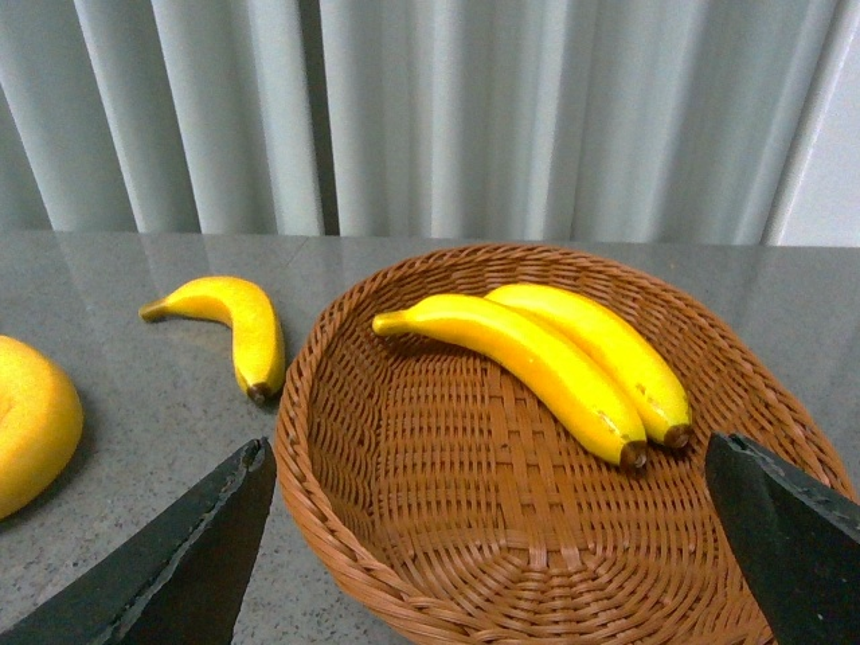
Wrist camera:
<question>Sliding the yellow banana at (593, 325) straight sideways out of the frame, which way is the longer trip, left or right?</question>
<answer>left</answer>
<question>If the photo were mistakenly rotated 180 degrees and then flipped top-to-bottom, which side of centre would the yellow banana be on, left or right?</question>
<answer>left</answer>
